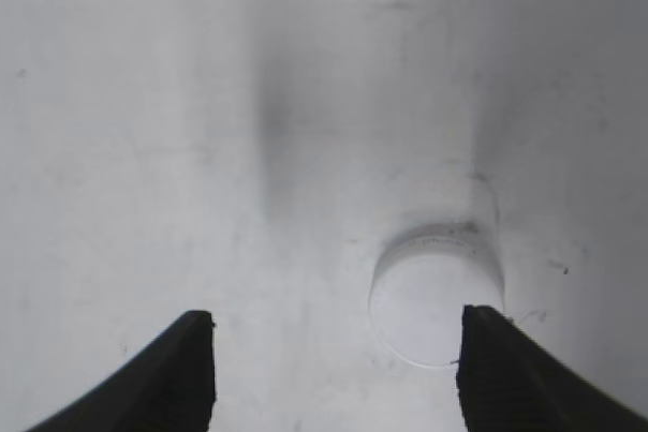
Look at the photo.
<question>Along the line the hand is pointing, how far ahead of the fingertips does the cap at (x=436, y=299) lie?
(1) 0.044 m
(2) 0.062 m
(3) 0.031 m</question>
<answer>3</answer>
<question>Does the cap at (x=436, y=299) appear on the left or right relative to the tool tip?
(1) right
(2) left</question>
<answer>1</answer>
